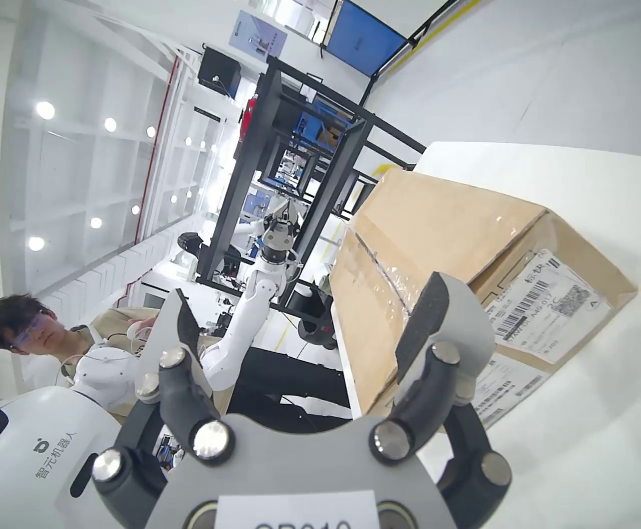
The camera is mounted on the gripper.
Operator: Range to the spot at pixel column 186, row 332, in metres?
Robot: 0.093 m
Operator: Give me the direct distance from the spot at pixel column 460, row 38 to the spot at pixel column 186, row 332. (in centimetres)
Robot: 294.4 cm
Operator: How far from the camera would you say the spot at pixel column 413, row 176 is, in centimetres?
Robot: 34.7 cm
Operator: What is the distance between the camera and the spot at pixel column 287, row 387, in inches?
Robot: 38.3 in
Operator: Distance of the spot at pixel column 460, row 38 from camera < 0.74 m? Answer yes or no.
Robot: no
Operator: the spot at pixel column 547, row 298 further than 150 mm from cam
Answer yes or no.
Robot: yes
